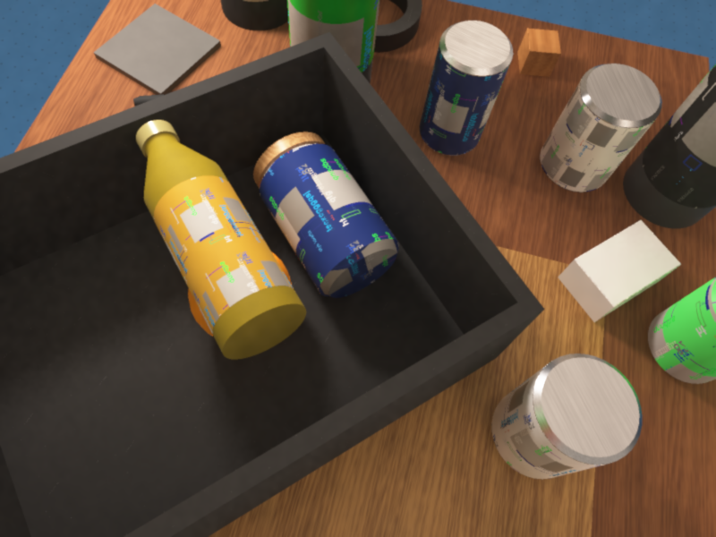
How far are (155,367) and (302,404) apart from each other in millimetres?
129

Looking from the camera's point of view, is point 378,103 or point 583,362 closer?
point 583,362

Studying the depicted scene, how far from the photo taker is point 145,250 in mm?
521

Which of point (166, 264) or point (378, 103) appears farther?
point (166, 264)

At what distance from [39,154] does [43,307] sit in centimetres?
14.3

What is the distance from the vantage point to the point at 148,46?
623 mm

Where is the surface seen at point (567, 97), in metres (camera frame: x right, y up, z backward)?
(0.239, 0.195, -0.640)

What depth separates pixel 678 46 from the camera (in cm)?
197.7

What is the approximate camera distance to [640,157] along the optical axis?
565 millimetres

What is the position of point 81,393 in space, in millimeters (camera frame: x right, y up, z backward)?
(-227, -103, -462)

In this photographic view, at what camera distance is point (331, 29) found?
0.519 metres

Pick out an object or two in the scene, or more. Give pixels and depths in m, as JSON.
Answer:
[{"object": "can", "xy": [600, 126], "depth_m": 0.497}, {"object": "bottle", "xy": [217, 247], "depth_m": 0.366}]

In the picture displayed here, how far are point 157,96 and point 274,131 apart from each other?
145 mm

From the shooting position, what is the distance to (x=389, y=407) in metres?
0.376

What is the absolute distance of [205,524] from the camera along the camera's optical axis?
35.8 cm

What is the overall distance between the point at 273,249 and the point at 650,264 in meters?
0.343

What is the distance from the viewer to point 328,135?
57.9cm

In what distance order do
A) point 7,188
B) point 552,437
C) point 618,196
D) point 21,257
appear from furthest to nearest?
point 618,196 > point 21,257 > point 7,188 > point 552,437
